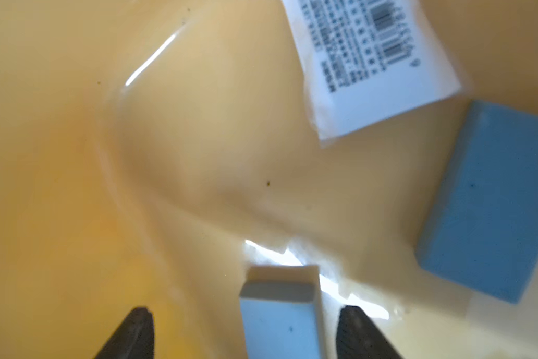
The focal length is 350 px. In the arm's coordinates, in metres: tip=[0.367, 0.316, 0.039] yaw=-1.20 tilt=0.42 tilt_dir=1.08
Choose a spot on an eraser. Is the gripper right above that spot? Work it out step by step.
Eraser: pixel (286, 352)
Going straight down, the gripper lands at: (253, 291)
Error right in the image ≈ 0.011 m
Error up in the image ≈ -0.017 m
Image right, in the arm's axes = (cos(yaw), sin(yaw)) = (cos(-1.20), sin(-1.20)) = (0.362, -0.932)
Image up, in the arm's axes = (-sin(yaw), cos(yaw)) = (0.932, 0.362)
Move = error right × image right + error up × image up = 0.011 × (0.362, -0.932) + (-0.017) × (0.932, 0.362) = (-0.012, -0.016) m
Target = tip + move = (0.367, 0.316) + (-0.012, -0.016) = (0.355, 0.300) m
Distance to move = √((-0.012)² + (-0.016)²) = 0.02000 m
Lined up (within 0.02 m)? 0.02000 ≥ 0.02, so no
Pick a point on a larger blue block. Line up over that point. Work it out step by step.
Larger blue block: pixel (503, 199)
Going straight down, the gripper lands at: (253, 291)
Error right in the image ≈ 0.063 m
Error up in the image ≈ 0.037 m
Image right, in the arm's axes = (cos(yaw), sin(yaw)) = (cos(-1.20), sin(-1.20)) = (0.362, -0.932)
Image up, in the arm's axes = (-sin(yaw), cos(yaw)) = (0.932, 0.362)
Move = error right × image right + error up × image up = 0.063 × (0.362, -0.932) + 0.037 × (0.932, 0.362) = (0.057, -0.045) m
Target = tip + move = (0.367, 0.316) + (0.057, -0.045) = (0.424, 0.271) m
Distance to move = √(0.057² + (-0.045)²) = 0.073 m
Lined up to begin with (within 0.02 m)? 0.073 ≥ 0.02, so no
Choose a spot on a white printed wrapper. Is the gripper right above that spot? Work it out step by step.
White printed wrapper: pixel (367, 47)
Going straight down, the gripper lands at: (253, 291)
Error right in the image ≈ 0.030 m
Error up in the image ≈ 0.071 m
Image right, in the arm's axes = (cos(yaw), sin(yaw)) = (cos(-1.20), sin(-1.20)) = (0.362, -0.932)
Image up, in the arm's axes = (-sin(yaw), cos(yaw)) = (0.932, 0.362)
Move = error right × image right + error up × image up = 0.030 × (0.362, -0.932) + 0.071 × (0.932, 0.362) = (0.077, -0.002) m
Target = tip + move = (0.367, 0.316) + (0.077, -0.002) = (0.444, 0.314) m
Distance to move = √(0.077² + (-0.002)²) = 0.077 m
Lined up (within 0.02 m)? 0.077 ≥ 0.02, so no
